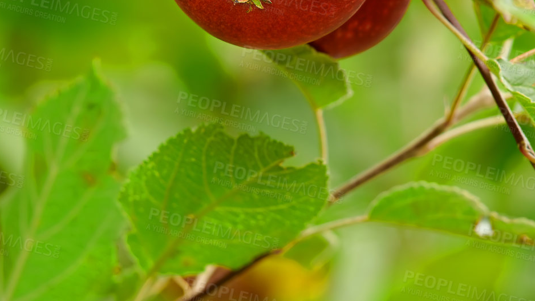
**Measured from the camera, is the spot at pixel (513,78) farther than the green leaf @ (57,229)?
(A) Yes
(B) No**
B

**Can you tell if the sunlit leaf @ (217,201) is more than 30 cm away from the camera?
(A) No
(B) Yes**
B

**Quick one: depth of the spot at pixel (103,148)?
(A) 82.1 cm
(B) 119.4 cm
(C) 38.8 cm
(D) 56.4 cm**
C

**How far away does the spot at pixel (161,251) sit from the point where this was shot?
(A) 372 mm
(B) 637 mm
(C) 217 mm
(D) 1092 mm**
A

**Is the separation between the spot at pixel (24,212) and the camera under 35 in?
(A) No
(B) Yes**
B

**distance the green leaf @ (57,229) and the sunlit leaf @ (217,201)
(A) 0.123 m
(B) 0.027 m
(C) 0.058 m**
C

